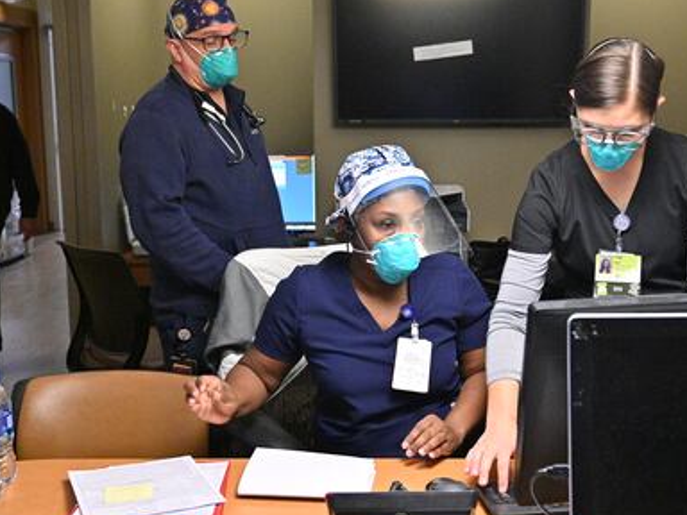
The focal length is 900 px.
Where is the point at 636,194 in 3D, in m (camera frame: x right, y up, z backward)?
(0.63, 0.14, -1.89)

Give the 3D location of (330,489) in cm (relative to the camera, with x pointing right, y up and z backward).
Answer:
(-2, -42, -163)

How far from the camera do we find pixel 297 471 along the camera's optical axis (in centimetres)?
170

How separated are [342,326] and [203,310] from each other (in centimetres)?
72

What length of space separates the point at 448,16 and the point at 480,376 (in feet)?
8.20

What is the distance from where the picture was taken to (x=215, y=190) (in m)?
2.55

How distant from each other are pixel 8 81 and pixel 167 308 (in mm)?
7042

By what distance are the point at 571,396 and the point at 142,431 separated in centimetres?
126

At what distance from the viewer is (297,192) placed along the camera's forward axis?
4.59m

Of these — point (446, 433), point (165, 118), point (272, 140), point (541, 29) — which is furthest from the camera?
point (272, 140)

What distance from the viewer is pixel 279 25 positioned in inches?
205

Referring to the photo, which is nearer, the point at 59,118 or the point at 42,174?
the point at 59,118

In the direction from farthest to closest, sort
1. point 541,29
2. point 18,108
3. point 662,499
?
point 18,108, point 541,29, point 662,499

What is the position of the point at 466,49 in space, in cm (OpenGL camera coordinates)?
(57, 96, -411)

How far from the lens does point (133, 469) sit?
1.69 metres

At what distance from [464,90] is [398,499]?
3127 mm

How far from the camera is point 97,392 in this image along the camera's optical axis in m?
2.02

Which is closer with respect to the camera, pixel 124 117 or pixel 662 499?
pixel 662 499

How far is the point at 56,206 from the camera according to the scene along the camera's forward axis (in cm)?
953

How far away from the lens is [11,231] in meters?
7.96

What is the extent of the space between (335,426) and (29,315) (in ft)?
15.1

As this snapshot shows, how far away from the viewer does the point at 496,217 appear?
4252 millimetres
